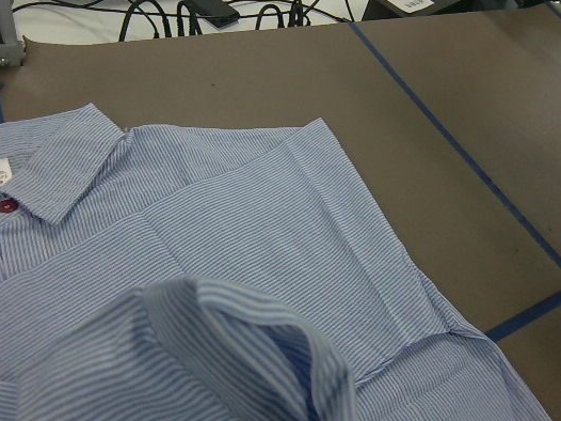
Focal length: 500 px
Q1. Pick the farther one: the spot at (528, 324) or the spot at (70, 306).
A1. the spot at (528, 324)

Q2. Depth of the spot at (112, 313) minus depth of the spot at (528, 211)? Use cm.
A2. about -24.7 centimetres

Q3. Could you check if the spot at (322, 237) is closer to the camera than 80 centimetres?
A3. yes

